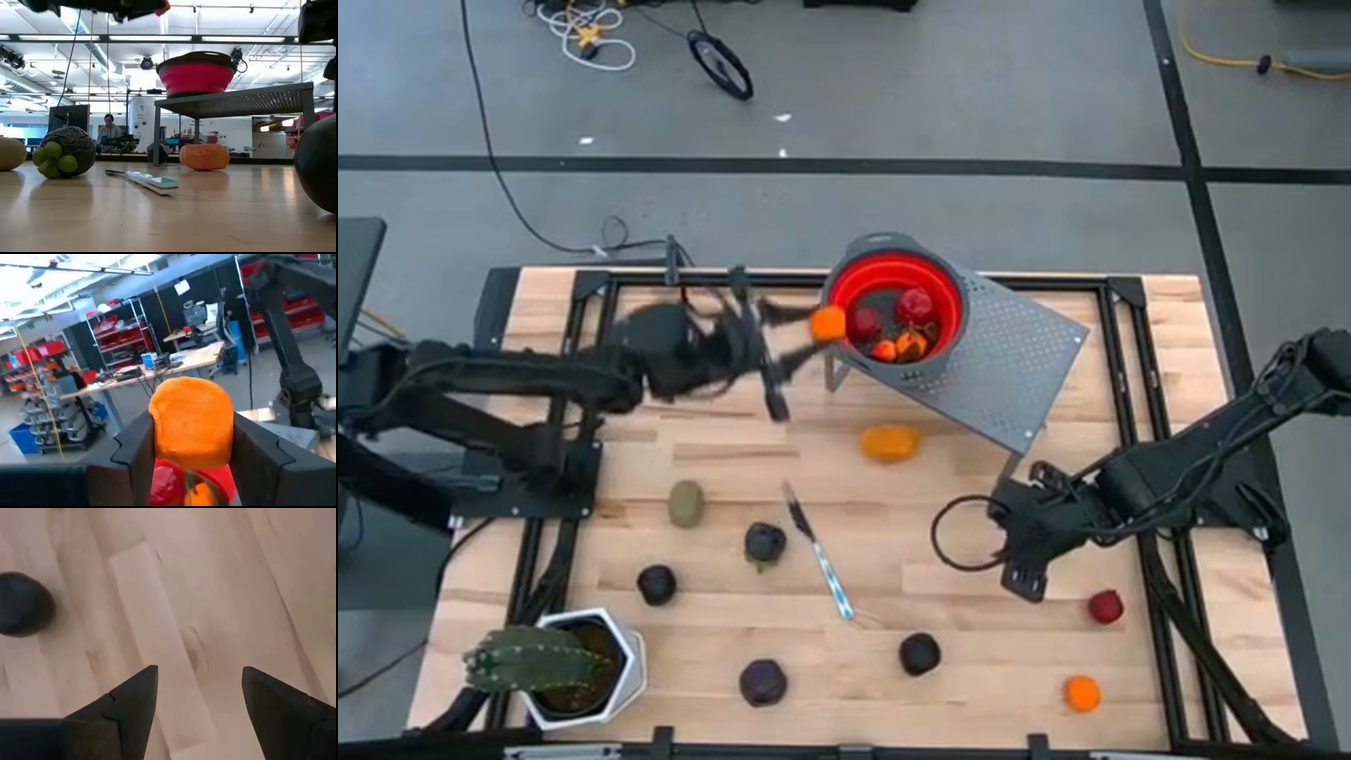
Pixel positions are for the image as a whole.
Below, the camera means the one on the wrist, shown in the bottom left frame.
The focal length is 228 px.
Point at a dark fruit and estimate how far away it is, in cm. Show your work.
Position in the image: (14, 604)
Opposite edges: (14, 572), (14, 636)
Size in the image = 636 - 572 = 64 px
Real size ≈ 5.4 cm
Distance from the camera = focal length × real size / size in the image = 228 × 5.4 / 64 = 19.2 cm
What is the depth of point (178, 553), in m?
0.204
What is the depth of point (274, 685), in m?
0.082
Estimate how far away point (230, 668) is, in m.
0.192
